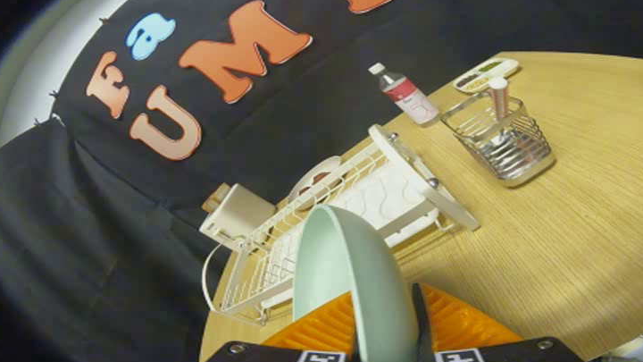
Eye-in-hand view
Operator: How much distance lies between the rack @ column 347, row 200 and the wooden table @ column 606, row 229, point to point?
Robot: Straight line: 16.5 inches.
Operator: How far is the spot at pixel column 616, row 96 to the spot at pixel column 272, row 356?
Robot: I'd say 17.2 inches.
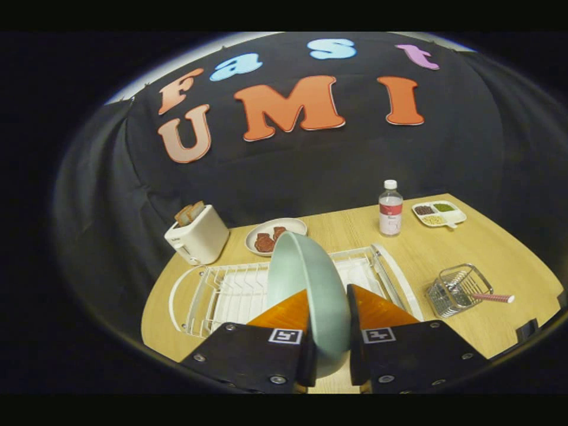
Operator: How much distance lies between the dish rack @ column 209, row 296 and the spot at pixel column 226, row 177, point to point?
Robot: Straight line: 18.6 inches.
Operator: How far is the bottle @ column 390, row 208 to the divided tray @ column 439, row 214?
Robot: I'd say 8.2 inches.
